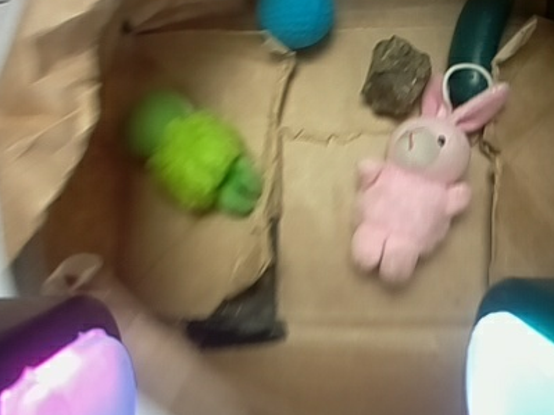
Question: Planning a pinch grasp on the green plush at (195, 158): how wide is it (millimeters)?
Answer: 45 millimeters, roughly.

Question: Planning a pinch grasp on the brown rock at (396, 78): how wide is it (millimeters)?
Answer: 29 millimeters, roughly.

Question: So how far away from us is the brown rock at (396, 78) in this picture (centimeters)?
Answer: 22 centimeters or so.

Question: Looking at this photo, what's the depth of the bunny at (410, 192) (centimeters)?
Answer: It's roughly 20 centimeters from the lens.

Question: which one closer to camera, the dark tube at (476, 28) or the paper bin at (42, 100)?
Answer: That would be the paper bin.

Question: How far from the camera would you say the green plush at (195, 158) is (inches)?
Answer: The camera is 8 inches from the green plush at (195, 158).

